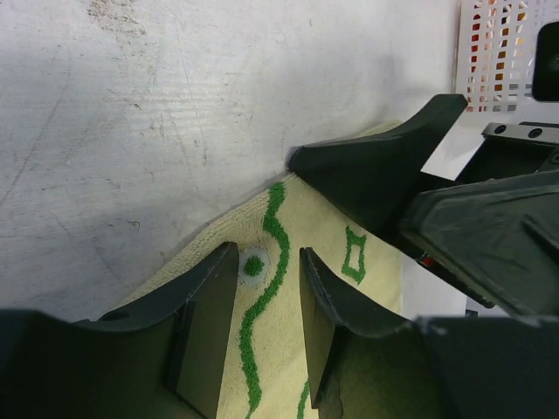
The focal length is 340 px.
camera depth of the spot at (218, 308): 11.1 cm
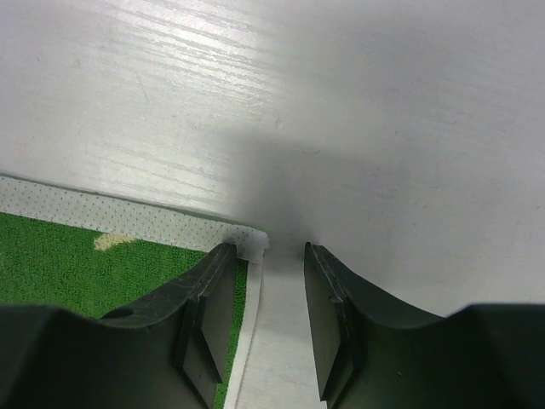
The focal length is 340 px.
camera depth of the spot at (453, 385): 3.5 cm
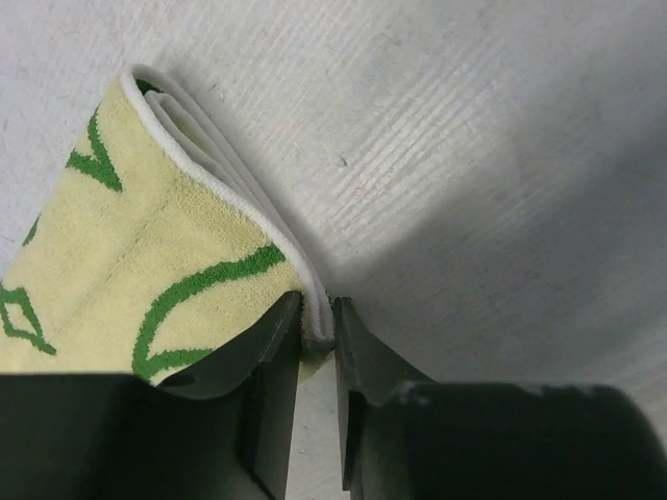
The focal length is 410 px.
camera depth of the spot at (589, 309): 12.0 cm
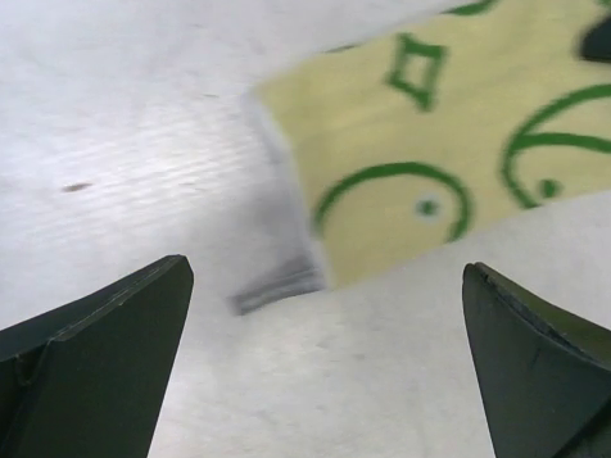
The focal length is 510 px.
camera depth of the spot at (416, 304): 31.9 cm
